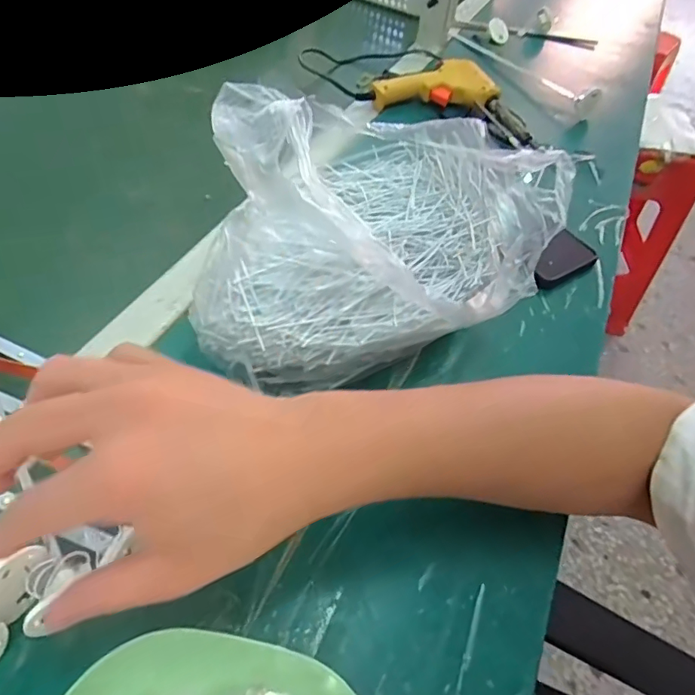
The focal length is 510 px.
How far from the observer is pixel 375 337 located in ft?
1.063

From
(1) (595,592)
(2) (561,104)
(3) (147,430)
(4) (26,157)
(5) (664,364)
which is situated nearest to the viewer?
(3) (147,430)

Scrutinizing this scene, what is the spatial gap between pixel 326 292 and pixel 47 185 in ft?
1.103

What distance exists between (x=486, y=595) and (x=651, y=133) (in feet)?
4.161

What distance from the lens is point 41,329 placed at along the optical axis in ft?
1.261

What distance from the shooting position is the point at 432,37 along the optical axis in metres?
0.775

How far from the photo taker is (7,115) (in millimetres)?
551

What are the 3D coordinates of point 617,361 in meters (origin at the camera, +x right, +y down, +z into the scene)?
(0.804, 0.041, 1.510)

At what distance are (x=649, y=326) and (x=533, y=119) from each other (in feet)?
3.422

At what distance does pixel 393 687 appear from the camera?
0.253 metres

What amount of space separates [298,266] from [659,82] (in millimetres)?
2178

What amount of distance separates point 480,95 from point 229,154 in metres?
0.440

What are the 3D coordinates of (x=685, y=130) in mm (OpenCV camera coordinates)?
(836, -538, 1255)

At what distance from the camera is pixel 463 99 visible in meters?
0.636

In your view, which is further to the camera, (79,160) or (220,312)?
(79,160)

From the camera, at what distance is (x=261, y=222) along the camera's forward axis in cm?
31.7

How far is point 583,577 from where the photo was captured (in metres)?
1.046

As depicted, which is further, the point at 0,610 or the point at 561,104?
the point at 561,104

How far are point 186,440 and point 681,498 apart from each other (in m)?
0.236

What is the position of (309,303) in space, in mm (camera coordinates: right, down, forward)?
(-24, -28, 321)

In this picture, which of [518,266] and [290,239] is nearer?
[290,239]

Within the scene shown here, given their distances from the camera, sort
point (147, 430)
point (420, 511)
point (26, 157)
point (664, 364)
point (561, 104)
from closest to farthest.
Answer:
point (147, 430) < point (420, 511) < point (26, 157) < point (561, 104) < point (664, 364)

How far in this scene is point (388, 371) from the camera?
14.59 inches
